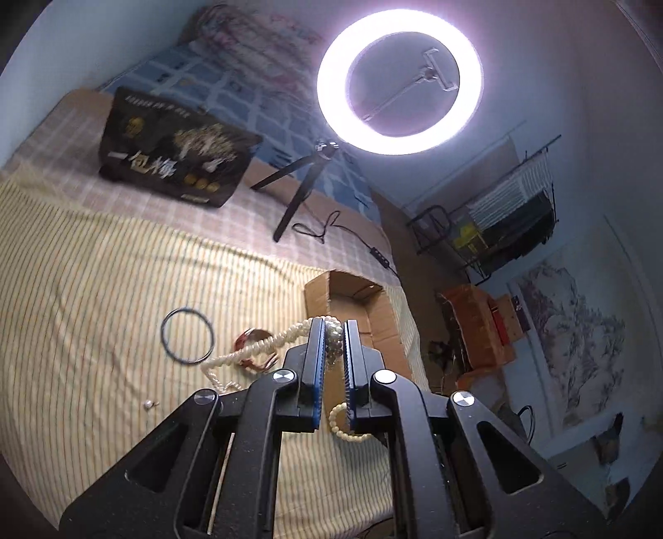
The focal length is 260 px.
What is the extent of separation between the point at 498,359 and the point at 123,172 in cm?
209.3

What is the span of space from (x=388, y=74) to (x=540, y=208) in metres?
2.472

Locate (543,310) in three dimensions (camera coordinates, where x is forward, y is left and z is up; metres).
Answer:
(2.446, -2.762, -0.640)

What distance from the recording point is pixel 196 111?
255mm

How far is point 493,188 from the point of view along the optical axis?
1737mm

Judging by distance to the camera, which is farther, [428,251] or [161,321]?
[428,251]

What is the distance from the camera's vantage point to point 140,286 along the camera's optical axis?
24.6 centimetres

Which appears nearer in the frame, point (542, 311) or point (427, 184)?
point (427, 184)

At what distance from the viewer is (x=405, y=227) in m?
2.226

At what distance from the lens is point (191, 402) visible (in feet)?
0.205

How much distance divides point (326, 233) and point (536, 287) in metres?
3.409

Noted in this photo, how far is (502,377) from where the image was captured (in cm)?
244.9

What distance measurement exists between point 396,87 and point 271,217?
332 mm

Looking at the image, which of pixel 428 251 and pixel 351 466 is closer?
pixel 351 466

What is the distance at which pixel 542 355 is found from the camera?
7.502 ft

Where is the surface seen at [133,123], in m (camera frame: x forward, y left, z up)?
(0.222, 0.261, 0.181)

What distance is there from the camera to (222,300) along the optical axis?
0.326 meters
